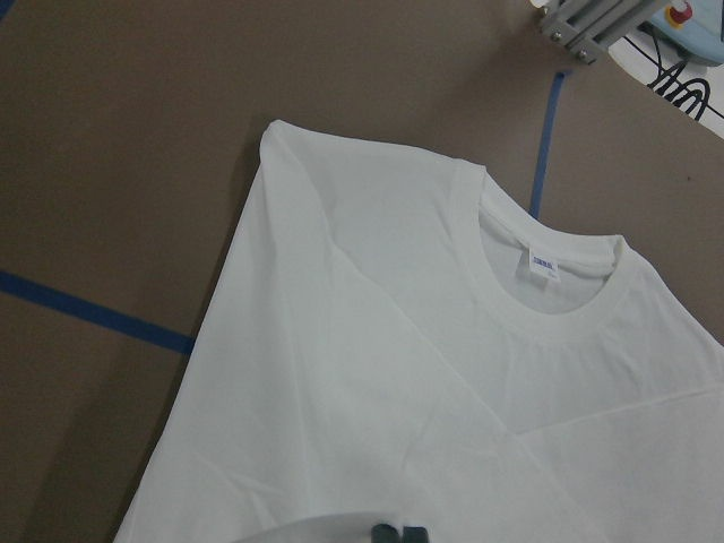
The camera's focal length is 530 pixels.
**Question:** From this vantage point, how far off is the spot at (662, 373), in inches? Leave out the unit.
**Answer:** 18.3

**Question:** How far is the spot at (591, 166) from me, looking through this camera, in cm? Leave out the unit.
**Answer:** 49.0

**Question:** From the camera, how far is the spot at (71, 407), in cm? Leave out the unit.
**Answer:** 27.7

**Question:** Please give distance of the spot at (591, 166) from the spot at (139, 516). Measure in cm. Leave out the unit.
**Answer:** 45.4

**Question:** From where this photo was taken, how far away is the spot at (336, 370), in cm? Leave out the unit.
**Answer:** 34.1

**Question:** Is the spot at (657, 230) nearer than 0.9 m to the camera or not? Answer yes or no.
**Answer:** yes

